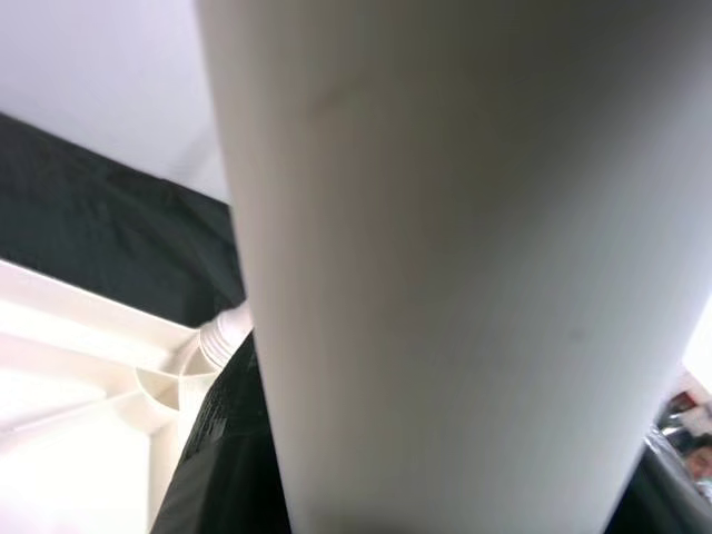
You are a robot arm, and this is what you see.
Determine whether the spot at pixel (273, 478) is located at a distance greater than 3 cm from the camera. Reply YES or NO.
YES
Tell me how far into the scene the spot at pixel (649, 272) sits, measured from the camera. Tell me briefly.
Maybe 4.7 cm.
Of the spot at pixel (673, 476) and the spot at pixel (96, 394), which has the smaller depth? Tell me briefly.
It looks like the spot at pixel (673, 476) is nearer.
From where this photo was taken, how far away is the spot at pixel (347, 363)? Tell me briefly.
Around 5.4 cm.
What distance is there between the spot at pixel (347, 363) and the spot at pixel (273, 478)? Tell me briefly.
Approximately 2.3 cm.
